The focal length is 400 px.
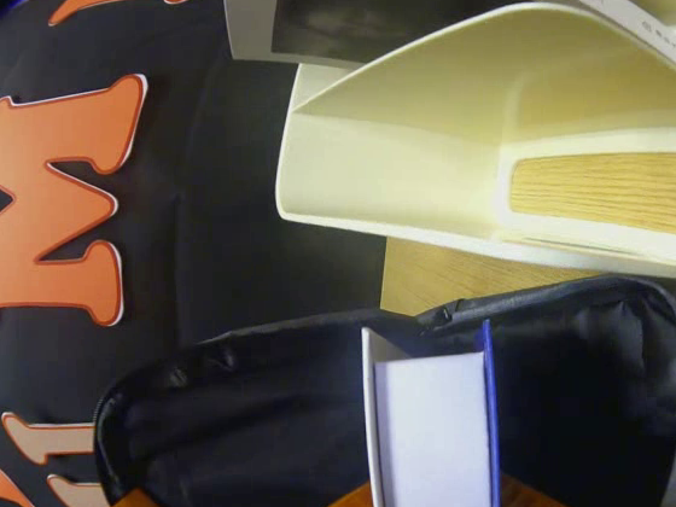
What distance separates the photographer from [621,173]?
19.0 centimetres

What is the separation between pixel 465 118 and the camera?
0.258 metres

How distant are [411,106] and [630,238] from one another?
171 millimetres

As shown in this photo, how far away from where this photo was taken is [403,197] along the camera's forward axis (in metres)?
0.299

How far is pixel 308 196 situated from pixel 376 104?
88mm

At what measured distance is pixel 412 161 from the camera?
29.5cm

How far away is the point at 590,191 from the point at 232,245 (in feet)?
1.505

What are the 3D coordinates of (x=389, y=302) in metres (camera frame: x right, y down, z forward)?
(0.079, 0.085, 0.593)

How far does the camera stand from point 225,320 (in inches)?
21.94

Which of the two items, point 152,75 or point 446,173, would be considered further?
point 152,75

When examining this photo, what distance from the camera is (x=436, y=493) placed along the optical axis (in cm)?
8.1

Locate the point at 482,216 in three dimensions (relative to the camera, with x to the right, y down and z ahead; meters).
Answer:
(0.119, -0.038, 0.311)

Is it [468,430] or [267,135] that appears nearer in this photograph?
[468,430]

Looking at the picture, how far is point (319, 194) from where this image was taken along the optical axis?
285 millimetres

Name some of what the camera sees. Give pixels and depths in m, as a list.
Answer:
- shelf [496,153]: 0.305 m
- blue-covered book [430,419]: 0.089 m

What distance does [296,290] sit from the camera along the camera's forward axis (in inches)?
23.01

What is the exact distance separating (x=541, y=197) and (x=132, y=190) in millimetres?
488

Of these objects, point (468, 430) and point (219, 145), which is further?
point (219, 145)
